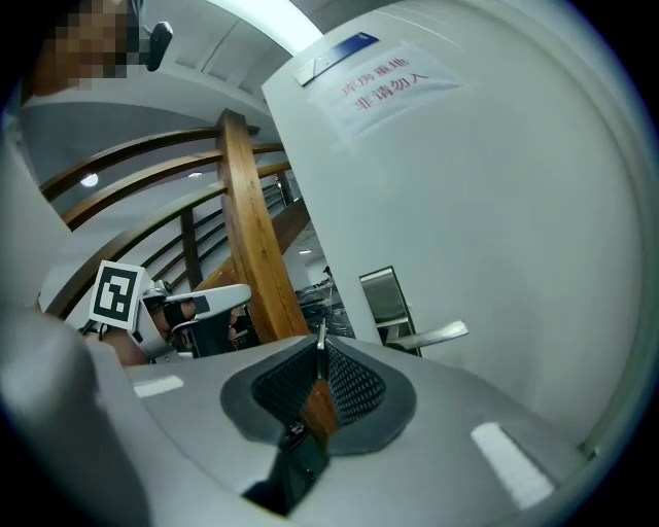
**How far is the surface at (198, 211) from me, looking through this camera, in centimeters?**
157.3 centimeters

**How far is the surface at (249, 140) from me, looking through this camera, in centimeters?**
70.3 centimeters

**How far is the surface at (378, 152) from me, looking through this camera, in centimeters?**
26.4 centimeters

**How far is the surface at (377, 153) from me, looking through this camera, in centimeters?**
26.5 centimeters

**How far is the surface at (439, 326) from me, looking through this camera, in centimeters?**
24.1 centimeters

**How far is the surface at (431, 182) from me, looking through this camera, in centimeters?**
22.7 centimeters

